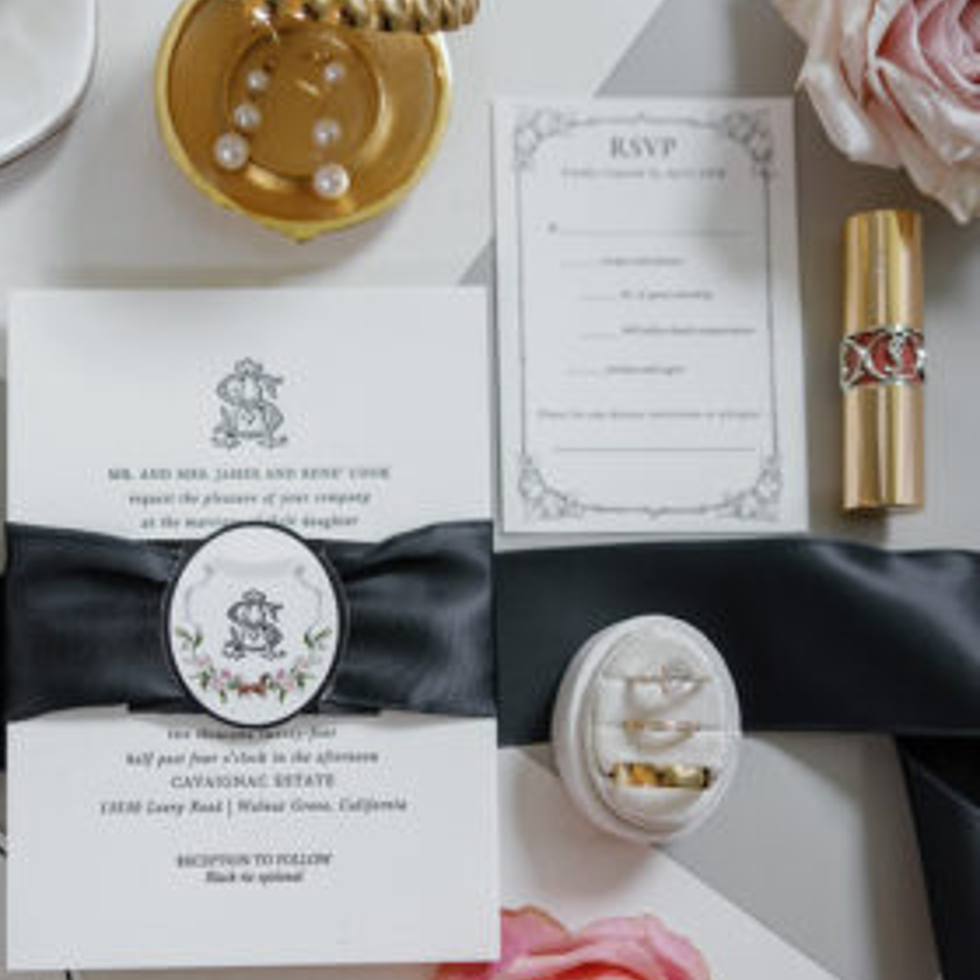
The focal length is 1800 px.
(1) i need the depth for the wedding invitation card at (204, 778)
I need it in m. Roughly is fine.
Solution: roughly 0.48 meters
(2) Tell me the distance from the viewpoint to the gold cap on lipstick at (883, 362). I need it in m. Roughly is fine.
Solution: roughly 0.48 meters
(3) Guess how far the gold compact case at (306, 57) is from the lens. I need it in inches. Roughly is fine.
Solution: roughly 19 inches
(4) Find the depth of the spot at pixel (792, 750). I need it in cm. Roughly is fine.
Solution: roughly 50 centimeters
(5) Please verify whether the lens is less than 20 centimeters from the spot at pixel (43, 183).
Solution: no
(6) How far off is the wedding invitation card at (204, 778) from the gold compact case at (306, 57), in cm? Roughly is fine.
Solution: roughly 20 centimeters
